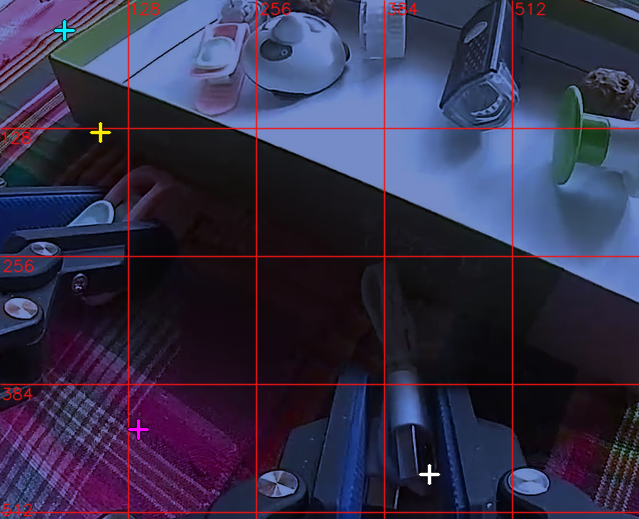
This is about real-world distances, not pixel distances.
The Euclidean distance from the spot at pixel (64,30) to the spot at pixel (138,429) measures 27 centimeters.
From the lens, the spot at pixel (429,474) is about 10 centimeters away.
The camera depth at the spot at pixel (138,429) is 13 centimeters.
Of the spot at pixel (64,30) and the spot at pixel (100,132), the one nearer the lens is the spot at pixel (100,132).
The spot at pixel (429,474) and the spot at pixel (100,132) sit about 18 centimeters from each other.
